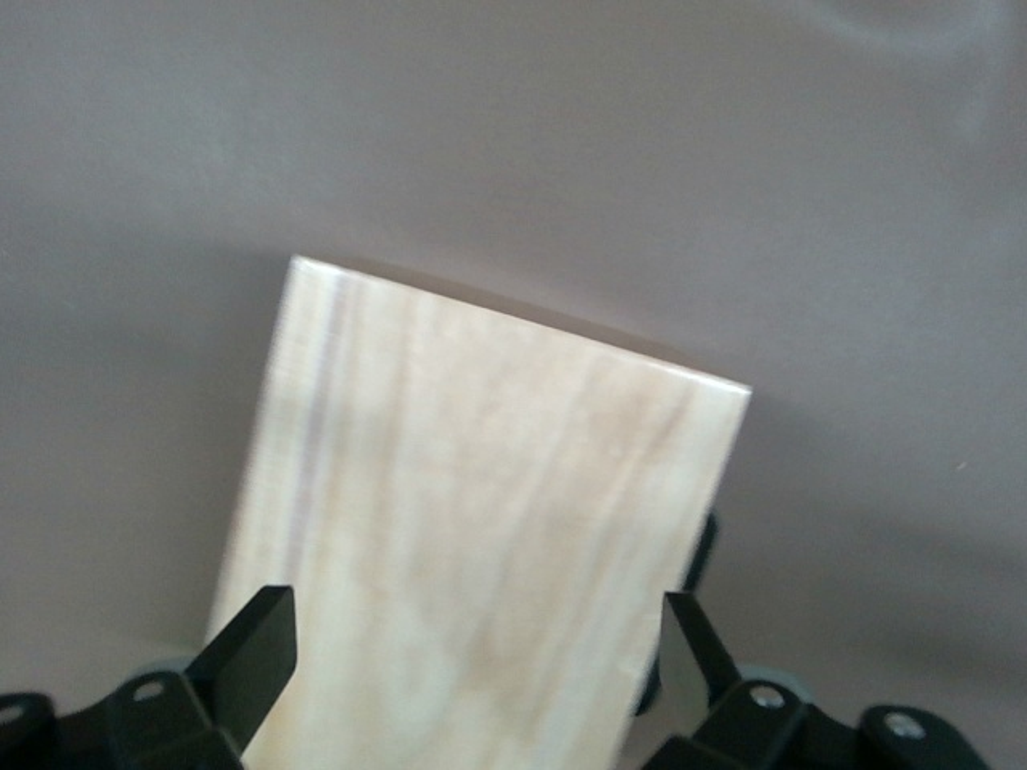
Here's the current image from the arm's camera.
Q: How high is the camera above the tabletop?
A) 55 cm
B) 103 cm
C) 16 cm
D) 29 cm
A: A)
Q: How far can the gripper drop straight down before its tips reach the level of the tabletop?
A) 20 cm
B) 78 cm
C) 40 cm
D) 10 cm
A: C)
